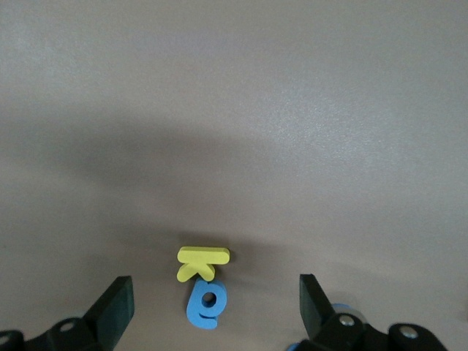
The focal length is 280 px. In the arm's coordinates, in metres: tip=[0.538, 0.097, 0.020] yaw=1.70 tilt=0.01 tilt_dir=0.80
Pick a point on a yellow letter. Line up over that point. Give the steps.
Yellow letter: pixel (202, 262)
Spot straight below the gripper: (218, 265)
Offset right in the picture ≈ -0.010 m
Offset up in the picture ≈ 0.002 m
Picture right, in the arm's axes = (cos(yaw), sin(yaw)) = (cos(1.70), sin(1.70)) = (-0.129, 0.992)
Picture up, in the arm's axes = (-sin(yaw), cos(yaw)) = (-0.992, -0.129)
Move = offset right * picture right + offset up * picture up = -0.010 * (-0.129, 0.992) + 0.002 * (-0.992, -0.129) = (-0.001, -0.010) m
New position = tip + move = (0.538, 0.097) + (-0.001, -0.010) = (0.537, 0.087) m
Distance to move = sqrt((-0.001)^2 + (-0.010)^2) = 0.010 m
Lined up before the move (within 0.02 m)? 0.010 < 0.02, so yes
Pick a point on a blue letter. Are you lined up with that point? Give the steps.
Blue letter: pixel (207, 308)
Spot straight below the gripper: (218, 265)
Offset right in the picture ≈ -0.008 m
Offset up in the picture ≈ -0.030 m
Picture right, in the arm's axes = (cos(yaw), sin(yaw)) = (cos(1.70), sin(1.70)) = (-0.129, 0.992)
Picture up, in the arm's axes = (-sin(yaw), cos(yaw)) = (-0.992, -0.129)
Move = offset right * picture right + offset up * picture up = -0.008 * (-0.129, 0.992) + (-0.030) * (-0.992, -0.129) = (0.031, -0.004) m
New position = tip + move = (0.538, 0.097) + (0.031, -0.004) = (0.569, 0.093) m
Distance to move = sqrt(0.031^2 + (-0.004)^2) = 0.031 m
Lined up (within 0.02 m)? 0.031 >= 0.02, so no
